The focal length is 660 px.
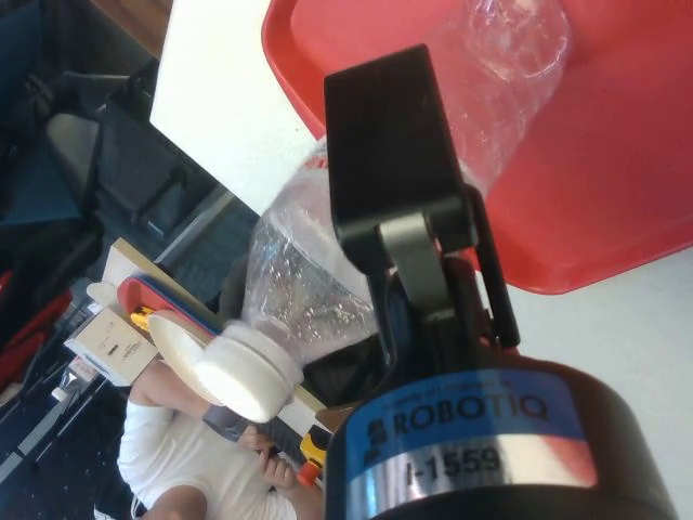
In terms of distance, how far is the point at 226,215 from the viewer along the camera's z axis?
5.226 feet

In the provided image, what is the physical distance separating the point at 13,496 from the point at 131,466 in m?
2.347

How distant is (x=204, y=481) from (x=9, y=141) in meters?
1.171

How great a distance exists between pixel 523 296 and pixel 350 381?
84.6cm

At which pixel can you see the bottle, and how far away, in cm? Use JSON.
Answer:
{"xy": [309, 277], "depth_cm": 22.8}

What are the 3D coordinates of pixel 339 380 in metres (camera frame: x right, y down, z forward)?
(-0.020, 0.235, 1.420)

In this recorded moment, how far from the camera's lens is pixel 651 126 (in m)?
0.322

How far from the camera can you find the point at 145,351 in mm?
1375

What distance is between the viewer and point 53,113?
2365 millimetres

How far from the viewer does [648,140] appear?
12.96 inches

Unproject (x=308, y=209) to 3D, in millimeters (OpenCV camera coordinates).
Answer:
(-14, -21, 226)

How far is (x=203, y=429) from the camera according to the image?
1813 mm

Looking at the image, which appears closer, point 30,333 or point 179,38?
point 179,38

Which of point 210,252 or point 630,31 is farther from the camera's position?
point 210,252

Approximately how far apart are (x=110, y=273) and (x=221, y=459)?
720 mm

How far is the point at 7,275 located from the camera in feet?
7.424

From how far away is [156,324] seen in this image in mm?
1261

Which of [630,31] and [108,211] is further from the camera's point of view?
[108,211]
